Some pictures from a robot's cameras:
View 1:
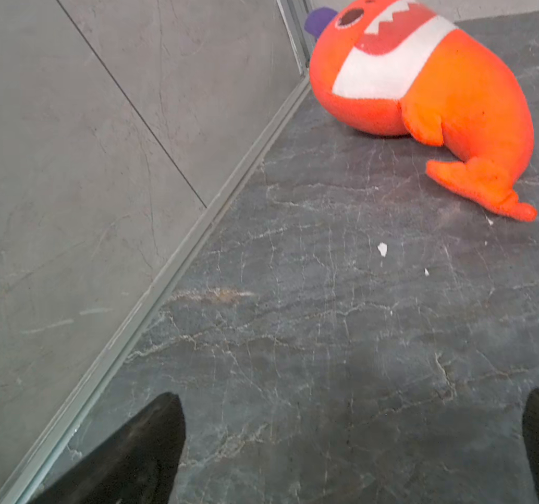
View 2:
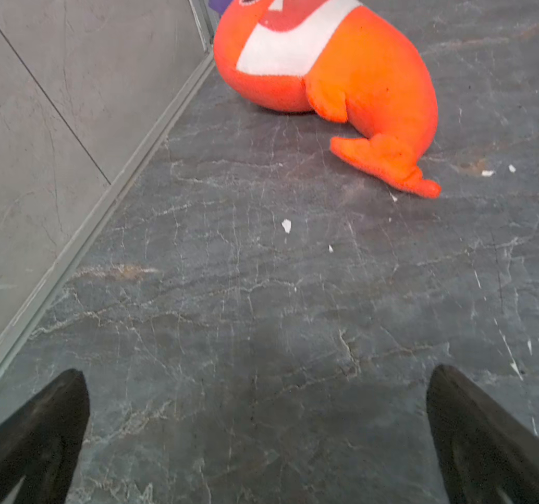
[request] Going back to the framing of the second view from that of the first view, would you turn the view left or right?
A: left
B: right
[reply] B
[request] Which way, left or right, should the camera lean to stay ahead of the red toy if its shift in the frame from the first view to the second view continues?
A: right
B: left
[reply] B
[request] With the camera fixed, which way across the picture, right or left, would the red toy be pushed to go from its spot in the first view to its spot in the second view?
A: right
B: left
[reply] B
